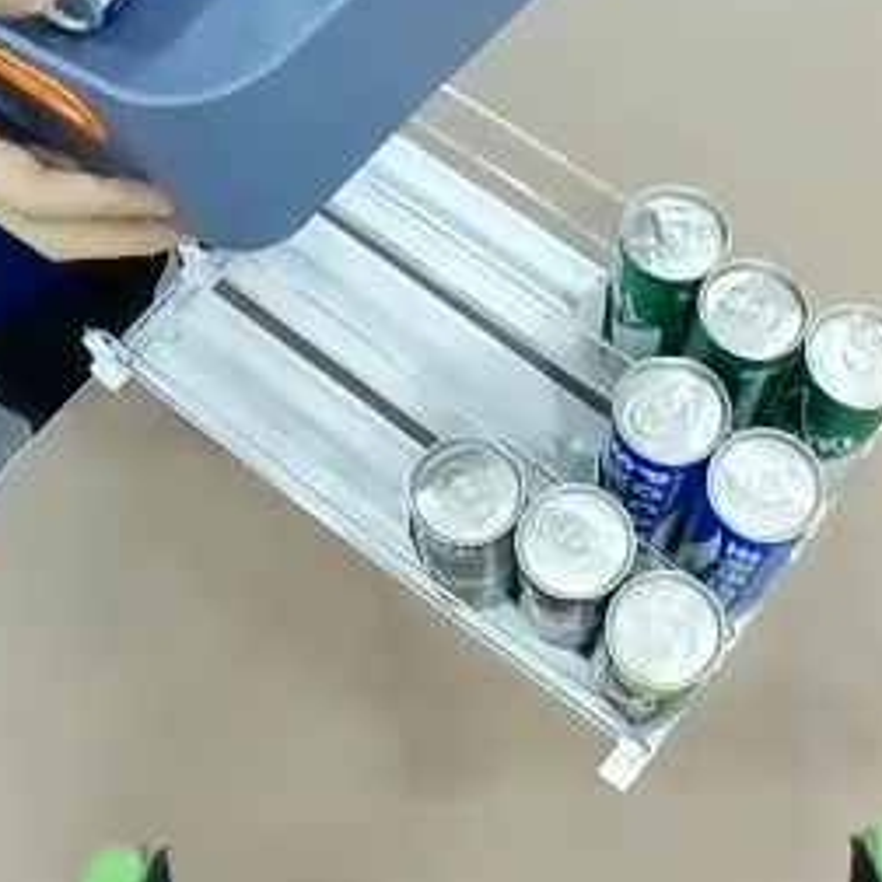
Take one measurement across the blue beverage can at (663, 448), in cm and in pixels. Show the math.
Real size ≈ 4.2 cm
Edge pixels: (615, 427), (704, 467)
Size in the image = √((704 − 615)² + (467 − 427)²) = 98 px
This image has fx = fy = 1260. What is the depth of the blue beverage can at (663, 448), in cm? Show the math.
Distance = focal length × real size / size in the image = 1260 × 4.2 / 98 = 54.0 cm
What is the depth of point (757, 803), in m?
0.626
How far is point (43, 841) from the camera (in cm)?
61.1
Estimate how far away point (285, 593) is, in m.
0.661
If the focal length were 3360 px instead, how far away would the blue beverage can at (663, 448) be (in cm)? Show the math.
Distance = focal length × real size / size in the image = 3360 × 4.2 / 98 = 144.0 cm
